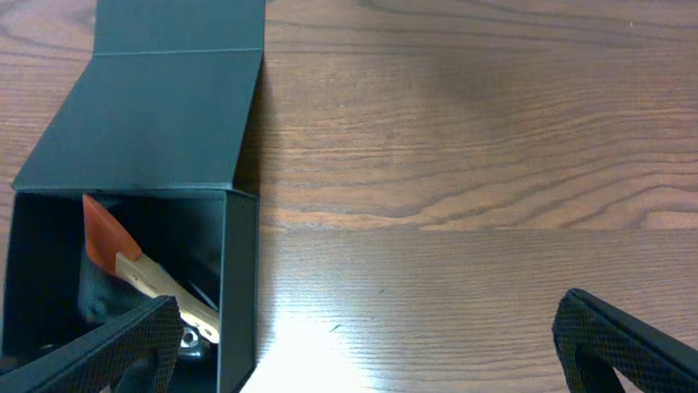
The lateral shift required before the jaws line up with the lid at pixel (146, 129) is 19.9 centimeters left.
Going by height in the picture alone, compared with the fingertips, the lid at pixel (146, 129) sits higher.
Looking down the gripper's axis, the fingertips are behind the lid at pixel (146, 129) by 27.1 centimeters.
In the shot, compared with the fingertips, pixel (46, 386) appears lower.
